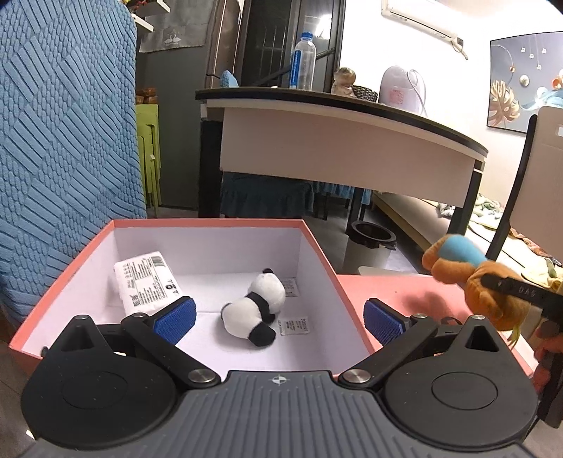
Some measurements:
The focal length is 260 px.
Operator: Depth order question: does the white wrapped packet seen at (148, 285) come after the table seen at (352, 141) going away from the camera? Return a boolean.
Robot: false
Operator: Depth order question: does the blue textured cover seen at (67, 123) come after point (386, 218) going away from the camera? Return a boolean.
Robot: false
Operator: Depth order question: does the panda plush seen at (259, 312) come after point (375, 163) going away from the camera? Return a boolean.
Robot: false
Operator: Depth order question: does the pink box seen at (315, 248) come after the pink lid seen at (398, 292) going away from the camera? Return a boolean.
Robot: false
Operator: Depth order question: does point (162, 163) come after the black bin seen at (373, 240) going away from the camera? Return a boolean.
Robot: true
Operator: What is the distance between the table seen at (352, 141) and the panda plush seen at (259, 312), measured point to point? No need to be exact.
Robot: Somewhere around 0.42 m.
